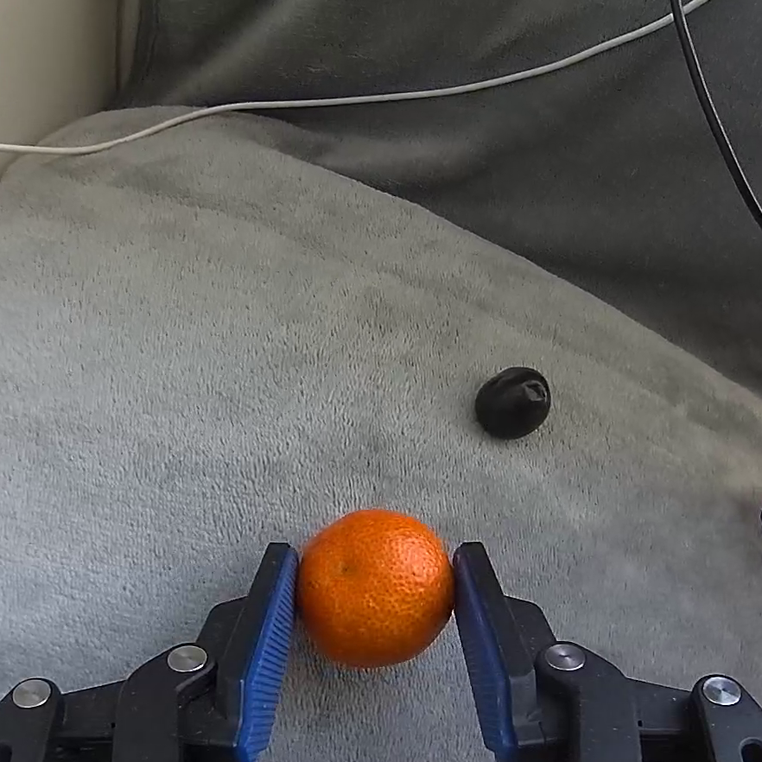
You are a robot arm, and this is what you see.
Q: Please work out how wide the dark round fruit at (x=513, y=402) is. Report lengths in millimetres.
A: 25 mm.
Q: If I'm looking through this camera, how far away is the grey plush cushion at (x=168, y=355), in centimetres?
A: 15 cm.
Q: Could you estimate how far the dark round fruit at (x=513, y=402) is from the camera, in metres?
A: 0.16 m.
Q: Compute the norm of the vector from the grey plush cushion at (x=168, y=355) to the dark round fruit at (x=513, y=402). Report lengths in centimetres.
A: 10 cm.
